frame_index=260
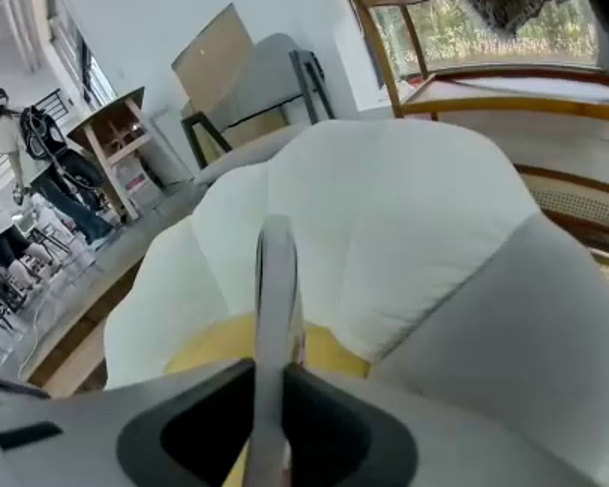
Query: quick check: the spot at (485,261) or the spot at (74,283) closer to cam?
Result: The spot at (485,261) is in front.
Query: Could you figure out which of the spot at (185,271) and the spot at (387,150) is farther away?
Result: the spot at (185,271)
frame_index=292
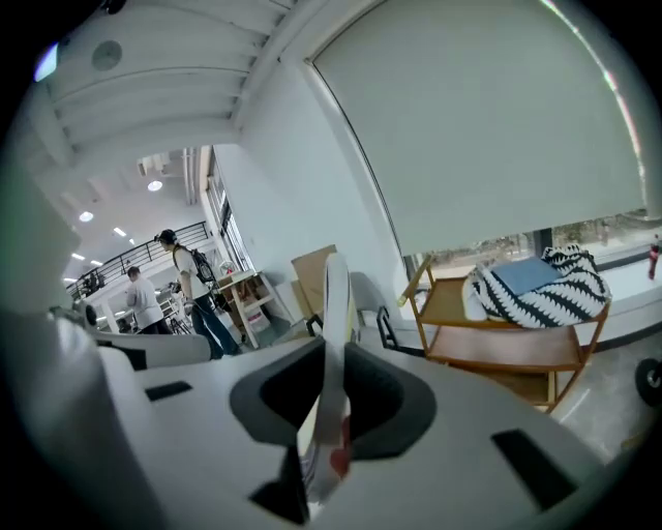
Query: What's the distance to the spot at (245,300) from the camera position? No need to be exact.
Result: 189 cm.
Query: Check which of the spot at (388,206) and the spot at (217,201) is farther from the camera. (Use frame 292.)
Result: That's the spot at (217,201).
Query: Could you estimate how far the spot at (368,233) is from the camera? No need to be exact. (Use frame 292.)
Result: I'd say 93 cm.
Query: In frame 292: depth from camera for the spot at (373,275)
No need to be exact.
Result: The depth is 102 cm.
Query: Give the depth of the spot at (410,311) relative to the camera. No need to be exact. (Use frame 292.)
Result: 101 cm.
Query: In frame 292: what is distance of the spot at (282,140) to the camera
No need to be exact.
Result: Looks like 103 cm.
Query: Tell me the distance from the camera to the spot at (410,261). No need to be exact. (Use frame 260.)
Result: 28 cm from the camera.
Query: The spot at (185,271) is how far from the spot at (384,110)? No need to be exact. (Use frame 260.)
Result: Around 80 cm, point to point.
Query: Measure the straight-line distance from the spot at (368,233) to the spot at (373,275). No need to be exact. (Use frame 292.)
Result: It's about 29 cm.
